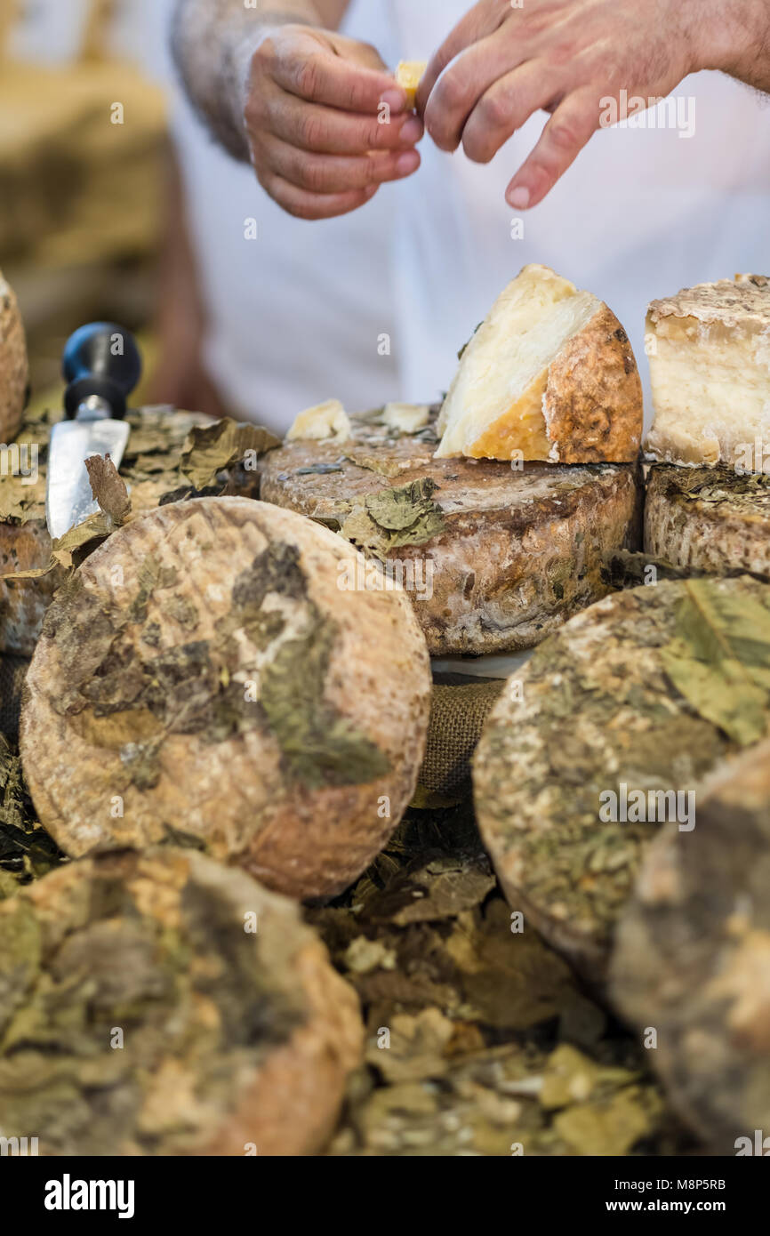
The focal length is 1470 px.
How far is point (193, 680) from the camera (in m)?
0.674
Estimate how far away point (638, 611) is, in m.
0.669
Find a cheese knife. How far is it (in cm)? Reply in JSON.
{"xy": [88, 418], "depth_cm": 92.7}
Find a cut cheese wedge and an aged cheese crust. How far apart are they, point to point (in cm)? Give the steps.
Cut cheese wedge: at (545, 380), depth ≈ 78.5 cm
Aged cheese crust: at (228, 699), depth ≈ 66.0 cm
Offset in the image plane ≈ 22.6 cm
Depth offset = 78.5 - 66.0 = 12.5 cm
Straight-line distance = sqrt(offset in the image plane^2 + depth offset^2) = sqrt(22.6^2 + 12.5^2) = 25.8 cm
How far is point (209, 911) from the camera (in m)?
0.583
